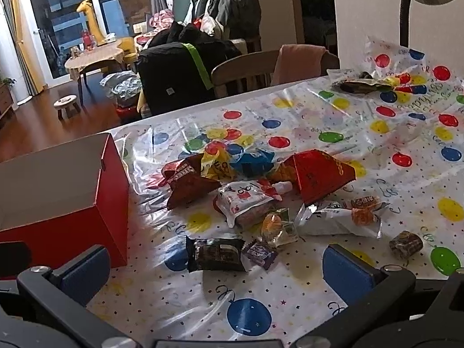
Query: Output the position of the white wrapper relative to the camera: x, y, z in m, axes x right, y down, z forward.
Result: [0.145, 0.063, 0.386]
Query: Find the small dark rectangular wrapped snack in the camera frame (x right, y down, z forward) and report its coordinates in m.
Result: [-0.001, 0.098, 0.387]
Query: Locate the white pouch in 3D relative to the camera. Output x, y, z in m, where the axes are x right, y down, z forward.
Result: [0.036, 0.046, 0.447]
